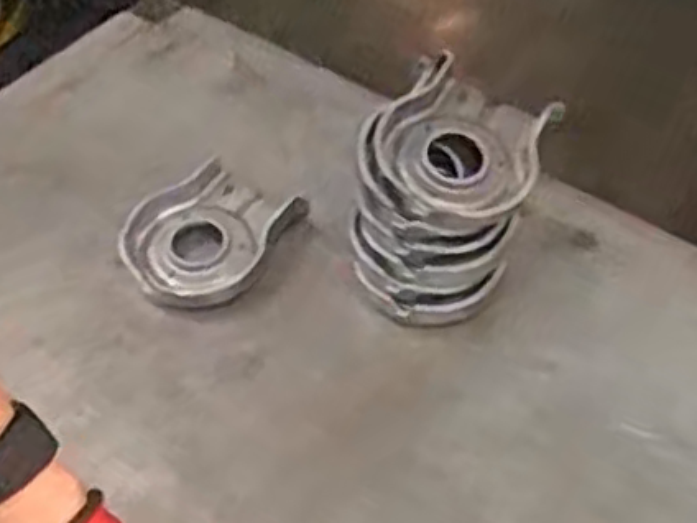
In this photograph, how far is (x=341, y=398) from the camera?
0.628 meters

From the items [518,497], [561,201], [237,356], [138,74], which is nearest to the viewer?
[518,497]

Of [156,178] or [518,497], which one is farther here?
[156,178]

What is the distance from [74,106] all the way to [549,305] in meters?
0.452

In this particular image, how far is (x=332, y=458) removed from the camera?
0.598 metres

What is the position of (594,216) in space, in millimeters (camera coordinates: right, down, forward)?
(186, -34, 725)

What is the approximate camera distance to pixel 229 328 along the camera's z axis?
2.164 ft

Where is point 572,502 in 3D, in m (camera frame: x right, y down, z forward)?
(0.135, 0.145, 0.576)

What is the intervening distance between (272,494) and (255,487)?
0.036ft

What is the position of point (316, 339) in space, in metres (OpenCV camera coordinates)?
(-0.022, 0.054, 0.660)

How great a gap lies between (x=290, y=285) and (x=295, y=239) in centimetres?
4.0

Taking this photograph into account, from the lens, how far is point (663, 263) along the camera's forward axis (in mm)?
696

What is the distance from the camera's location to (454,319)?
654 mm

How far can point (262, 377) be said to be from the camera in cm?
63.6

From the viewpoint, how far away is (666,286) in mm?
688

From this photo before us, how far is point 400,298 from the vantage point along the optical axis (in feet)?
2.107

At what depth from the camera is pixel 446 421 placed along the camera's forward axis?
614 millimetres

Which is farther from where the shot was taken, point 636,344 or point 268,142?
point 268,142

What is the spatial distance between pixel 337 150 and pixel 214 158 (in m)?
0.100

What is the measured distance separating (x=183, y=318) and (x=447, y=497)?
8.62 inches

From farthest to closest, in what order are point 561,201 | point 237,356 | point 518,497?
1. point 561,201
2. point 237,356
3. point 518,497

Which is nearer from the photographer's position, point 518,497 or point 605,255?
point 518,497

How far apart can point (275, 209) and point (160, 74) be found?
0.721 ft
